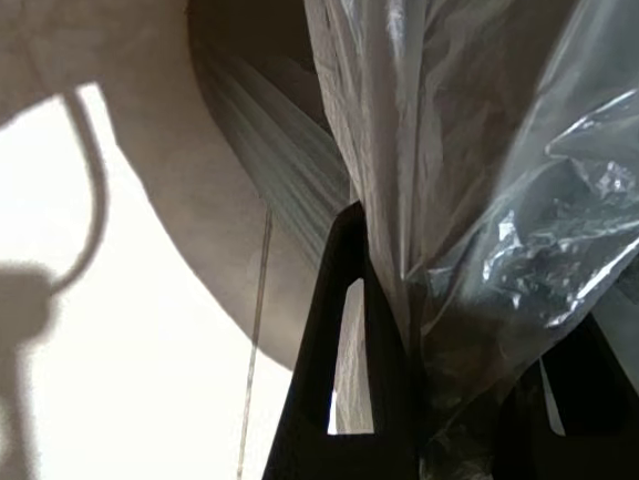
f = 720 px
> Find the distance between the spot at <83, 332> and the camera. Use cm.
The spot at <83, 332> sits about 38.4 cm away.
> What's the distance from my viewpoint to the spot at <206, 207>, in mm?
It's about 385 mm away.
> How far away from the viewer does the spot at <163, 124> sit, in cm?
The spot at <163, 124> sits about 36.0 cm away.
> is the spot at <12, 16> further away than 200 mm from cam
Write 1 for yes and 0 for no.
1
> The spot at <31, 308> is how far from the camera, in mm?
The spot at <31, 308> sits about 369 mm away.
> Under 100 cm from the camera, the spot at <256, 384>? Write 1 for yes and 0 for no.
1
